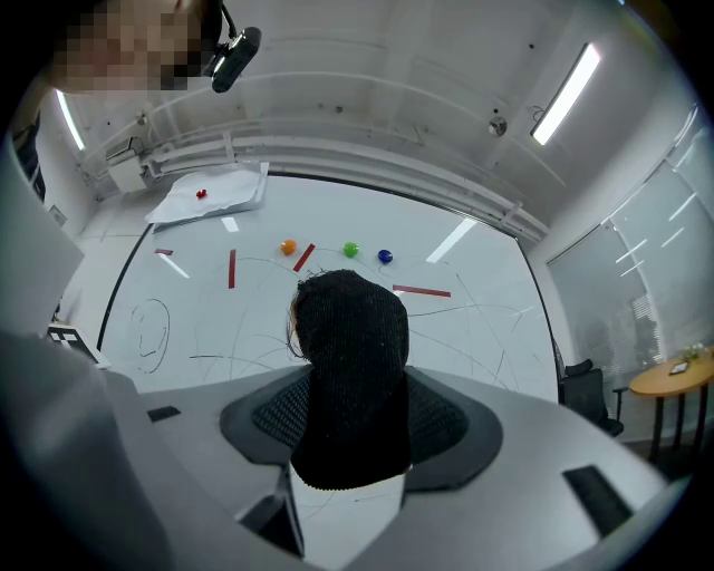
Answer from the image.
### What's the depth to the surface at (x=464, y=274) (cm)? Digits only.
35.6

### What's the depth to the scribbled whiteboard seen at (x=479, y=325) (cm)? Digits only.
30.3

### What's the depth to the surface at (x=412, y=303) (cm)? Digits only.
29.4

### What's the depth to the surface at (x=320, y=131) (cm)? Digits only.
126.8

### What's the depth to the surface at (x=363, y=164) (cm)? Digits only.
128.5

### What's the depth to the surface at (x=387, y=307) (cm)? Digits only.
9.0

